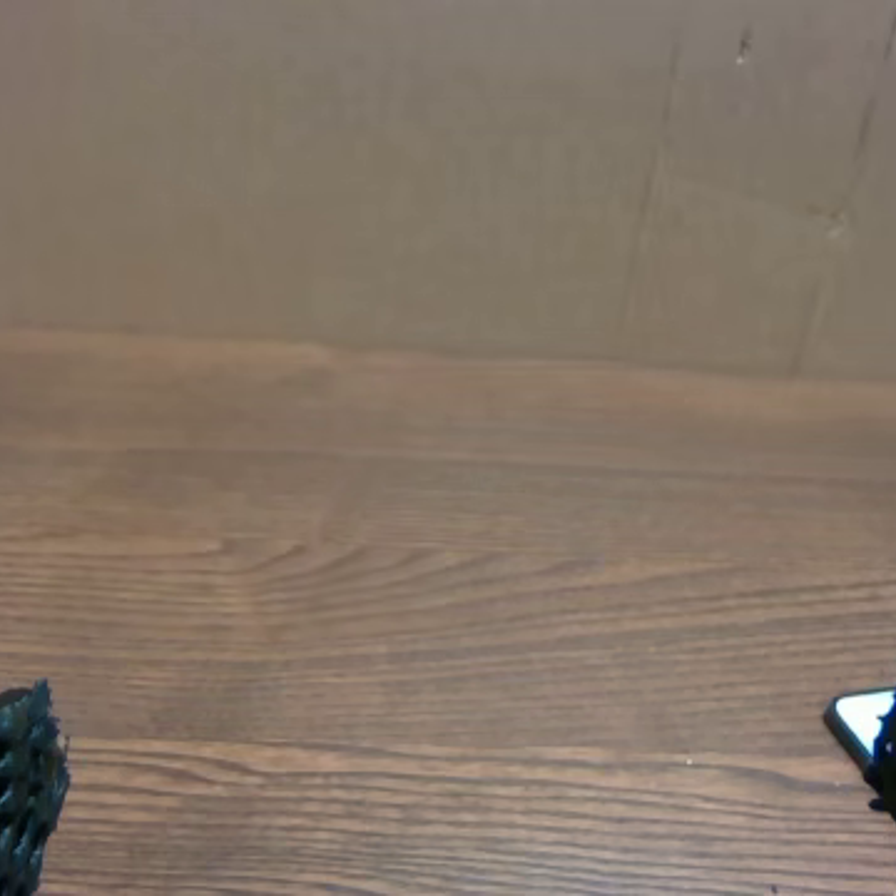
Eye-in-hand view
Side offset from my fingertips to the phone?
Right 6.5 inches.
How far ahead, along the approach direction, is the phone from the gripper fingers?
6.8 inches.
